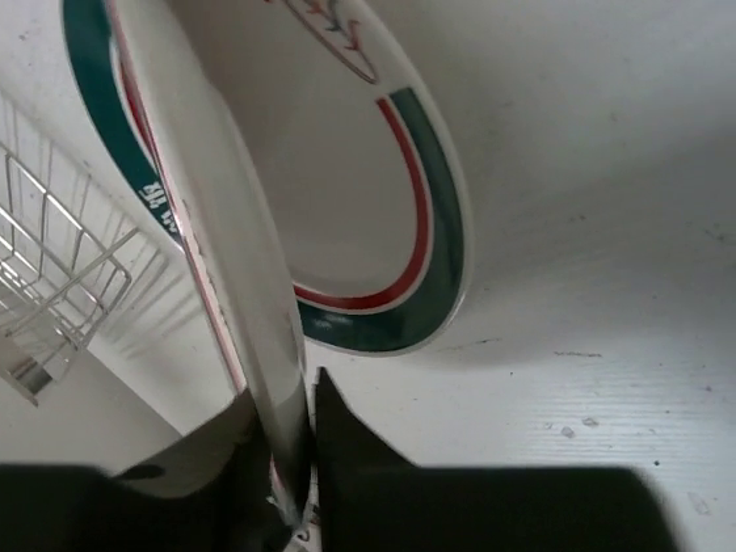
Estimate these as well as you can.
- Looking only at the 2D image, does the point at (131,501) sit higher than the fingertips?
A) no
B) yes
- A) no
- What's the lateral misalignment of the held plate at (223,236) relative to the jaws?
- left: 13 millimeters
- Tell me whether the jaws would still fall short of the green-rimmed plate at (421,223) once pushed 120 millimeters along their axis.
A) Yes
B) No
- B) No
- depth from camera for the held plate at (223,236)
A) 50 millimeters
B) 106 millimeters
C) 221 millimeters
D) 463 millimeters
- B) 106 millimeters
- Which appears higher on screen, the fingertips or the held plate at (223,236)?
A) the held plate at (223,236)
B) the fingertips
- A) the held plate at (223,236)
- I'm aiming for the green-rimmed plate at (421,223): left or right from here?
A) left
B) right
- B) right
